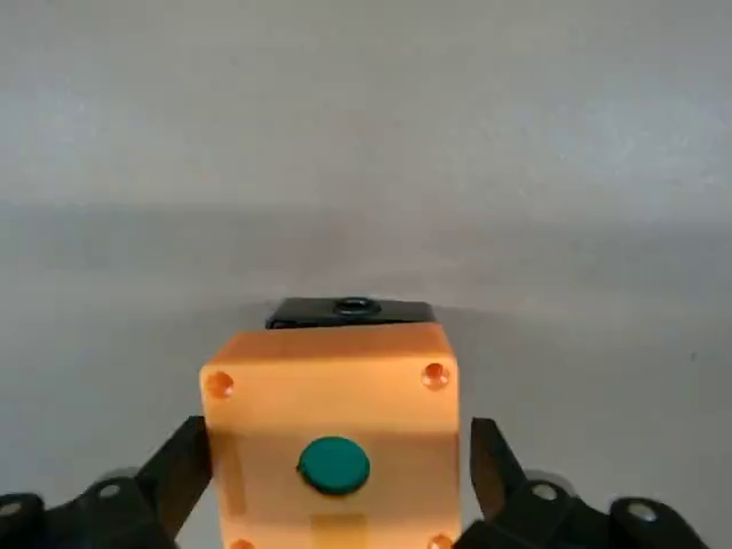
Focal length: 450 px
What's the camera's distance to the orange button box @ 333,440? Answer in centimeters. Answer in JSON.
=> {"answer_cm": 13.1}
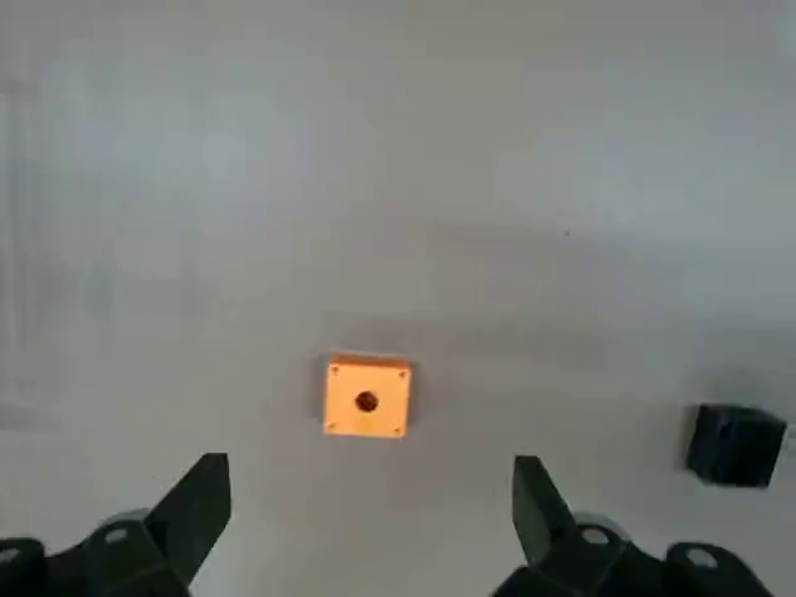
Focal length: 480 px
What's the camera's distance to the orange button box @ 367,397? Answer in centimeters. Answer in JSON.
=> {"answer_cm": 46.1}
